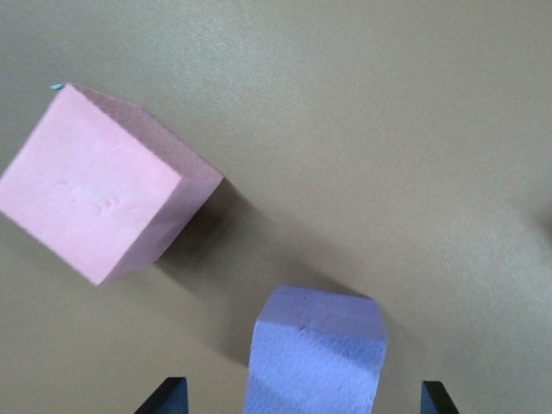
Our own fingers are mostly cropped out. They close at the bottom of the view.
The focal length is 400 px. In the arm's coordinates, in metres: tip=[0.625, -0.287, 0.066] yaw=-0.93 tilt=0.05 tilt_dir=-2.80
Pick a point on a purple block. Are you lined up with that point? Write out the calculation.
Purple block: at (319, 343)
Going straight down, the gripper lands at: (307, 384)
Error right in the image ≈ 0.005 m
Error up in the image ≈ 0.019 m
Image right, in the arm's axes = (cos(yaw), sin(yaw)) = (cos(-0.93), sin(-0.93)) = (0.598, -0.802)
Image up, in the arm's axes = (-sin(yaw), cos(yaw)) = (0.802, 0.598)
Move = error right × image right + error up × image up = 0.005 × (0.598, -0.802) + 0.019 × (0.802, 0.598) = (0.018, 0.007) m
Goal = tip + move = (0.625, -0.287) + (0.018, 0.007) = (0.643, -0.280) m
Length of the move = √(0.018² + 0.007²) = 0.019 m
Lined up (within 0.02 m)? 0.019 < 0.02, so yes
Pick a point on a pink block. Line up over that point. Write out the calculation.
Pink block: at (102, 184)
Going straight down, the gripper lands at: (307, 384)
Error right in the image ≈ -0.084 m
Error up in the image ≈ 0.090 m
Image right, in the arm's axes = (cos(yaw), sin(yaw)) = (cos(-0.93), sin(-0.93)) = (0.598, -0.802)
Image up, in the arm's axes = (-sin(yaw), cos(yaw)) = (0.802, 0.598)
Move = error right × image right + error up × image up = -0.084 × (0.598, -0.802) + 0.090 × (0.802, 0.598) = (0.022, 0.121) m
Goal = tip + move = (0.625, -0.287) + (0.022, 0.121) = (0.647, -0.166) m
Length of the move = √(0.022² + 0.121²) = 0.123 m
Lined up before the move (within 0.02 m)? 0.123 ≥ 0.02, so no
